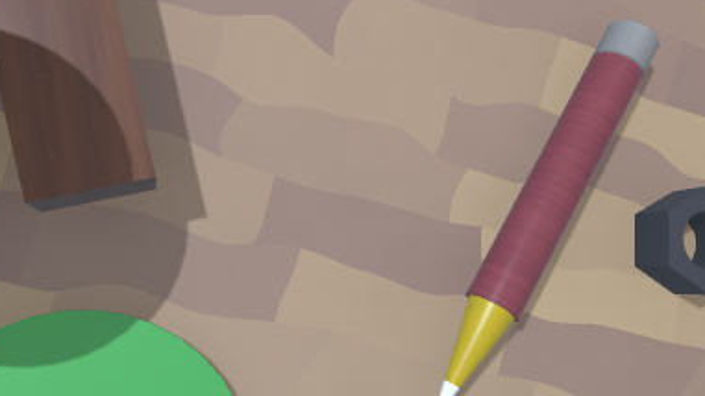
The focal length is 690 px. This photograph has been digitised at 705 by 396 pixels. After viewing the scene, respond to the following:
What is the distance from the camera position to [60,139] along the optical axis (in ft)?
0.568

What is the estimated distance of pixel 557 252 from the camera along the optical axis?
23.9 centimetres

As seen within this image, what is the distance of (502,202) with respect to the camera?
0.772 feet

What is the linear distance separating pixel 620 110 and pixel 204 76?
13.6cm

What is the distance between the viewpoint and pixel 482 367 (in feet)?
0.744

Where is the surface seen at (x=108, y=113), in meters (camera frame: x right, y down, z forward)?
(-0.063, -0.022, 0.177)

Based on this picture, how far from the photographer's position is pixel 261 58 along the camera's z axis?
8.57 inches

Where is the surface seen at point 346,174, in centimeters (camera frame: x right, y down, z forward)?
(-0.2, -0.7, 22.1)

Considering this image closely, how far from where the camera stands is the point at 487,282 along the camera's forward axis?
21.5 cm

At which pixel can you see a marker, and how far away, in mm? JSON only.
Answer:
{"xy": [550, 197], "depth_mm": 221}

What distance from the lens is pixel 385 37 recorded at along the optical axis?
0.230 m

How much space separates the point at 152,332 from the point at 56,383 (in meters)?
0.029

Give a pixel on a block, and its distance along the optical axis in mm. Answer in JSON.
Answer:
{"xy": [56, 47], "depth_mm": 176}

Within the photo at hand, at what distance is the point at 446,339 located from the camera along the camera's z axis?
22.4cm
